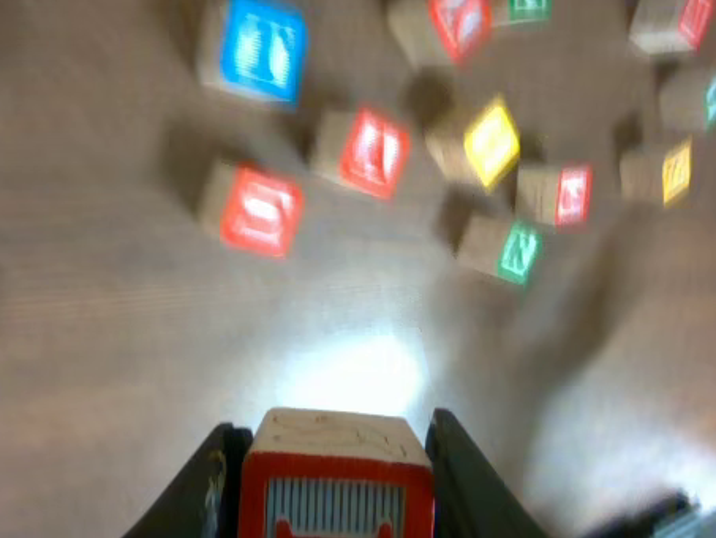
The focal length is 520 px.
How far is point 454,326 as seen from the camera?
1.099 ft

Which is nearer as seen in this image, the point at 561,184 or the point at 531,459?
the point at 561,184

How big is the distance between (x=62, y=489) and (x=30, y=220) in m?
0.125

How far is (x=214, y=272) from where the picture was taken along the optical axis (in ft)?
0.777

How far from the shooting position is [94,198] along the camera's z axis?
20.0 centimetres

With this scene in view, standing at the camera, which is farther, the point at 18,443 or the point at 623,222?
the point at 623,222

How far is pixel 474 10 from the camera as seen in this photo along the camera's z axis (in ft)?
0.786

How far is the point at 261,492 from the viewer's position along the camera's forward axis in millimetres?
76

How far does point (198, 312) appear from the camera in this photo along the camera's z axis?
0.237 meters

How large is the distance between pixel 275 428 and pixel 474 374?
28.9cm

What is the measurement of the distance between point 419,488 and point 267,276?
0.185 metres

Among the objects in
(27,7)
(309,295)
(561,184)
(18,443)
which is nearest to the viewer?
(27,7)

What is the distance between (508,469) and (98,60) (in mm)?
392

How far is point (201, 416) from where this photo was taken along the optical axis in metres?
0.253

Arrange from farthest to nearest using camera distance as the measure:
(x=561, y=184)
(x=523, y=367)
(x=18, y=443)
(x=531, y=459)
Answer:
(x=531, y=459), (x=523, y=367), (x=561, y=184), (x=18, y=443)

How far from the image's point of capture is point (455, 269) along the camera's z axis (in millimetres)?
322

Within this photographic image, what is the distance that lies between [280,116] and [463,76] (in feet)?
0.369

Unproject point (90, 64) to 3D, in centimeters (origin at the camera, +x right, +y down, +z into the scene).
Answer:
(-10.2, -7.8, 18.8)

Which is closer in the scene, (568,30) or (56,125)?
(56,125)

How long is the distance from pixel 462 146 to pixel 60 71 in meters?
0.181

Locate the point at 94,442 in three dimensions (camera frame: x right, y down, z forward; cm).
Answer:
(-12.1, 7.9, 22.6)

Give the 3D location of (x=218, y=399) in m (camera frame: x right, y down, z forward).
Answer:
(-0.071, 0.066, 0.256)

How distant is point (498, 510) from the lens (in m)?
0.063
